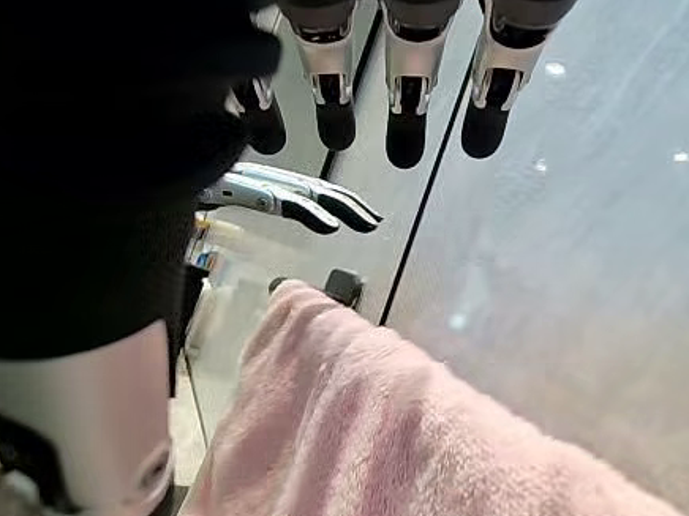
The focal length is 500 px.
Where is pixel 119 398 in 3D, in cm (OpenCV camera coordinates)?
(-2.9, 1.8, 6.7)

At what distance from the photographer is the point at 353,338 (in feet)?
0.755

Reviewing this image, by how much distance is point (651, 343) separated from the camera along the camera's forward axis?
7.11 inches

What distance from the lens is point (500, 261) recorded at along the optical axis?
26.9 cm

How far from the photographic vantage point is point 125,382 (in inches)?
2.62

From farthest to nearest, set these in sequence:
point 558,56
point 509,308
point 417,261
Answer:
point 417,261 > point 558,56 > point 509,308

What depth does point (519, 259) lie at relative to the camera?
0.842ft

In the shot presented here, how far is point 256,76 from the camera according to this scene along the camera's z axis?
0.210ft

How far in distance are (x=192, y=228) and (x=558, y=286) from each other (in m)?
0.201

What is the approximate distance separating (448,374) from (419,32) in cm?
12.3

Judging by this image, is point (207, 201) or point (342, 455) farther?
point (207, 201)

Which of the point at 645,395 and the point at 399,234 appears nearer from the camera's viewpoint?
the point at 645,395

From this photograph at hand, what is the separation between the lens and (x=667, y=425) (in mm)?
166

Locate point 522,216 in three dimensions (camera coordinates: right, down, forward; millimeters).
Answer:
(97, -23, 266)

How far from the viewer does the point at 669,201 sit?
0.641 feet

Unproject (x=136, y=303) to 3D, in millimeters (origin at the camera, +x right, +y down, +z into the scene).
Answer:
(-25, 6, 63)

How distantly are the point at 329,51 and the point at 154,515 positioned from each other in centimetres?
12.5

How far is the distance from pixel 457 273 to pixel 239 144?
0.246 m

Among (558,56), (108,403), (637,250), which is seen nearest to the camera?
(108,403)

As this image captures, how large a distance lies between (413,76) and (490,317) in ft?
0.473

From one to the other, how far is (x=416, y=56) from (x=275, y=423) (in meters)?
0.189

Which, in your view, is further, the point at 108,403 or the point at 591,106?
the point at 591,106

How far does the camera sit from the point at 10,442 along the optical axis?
0.214 ft
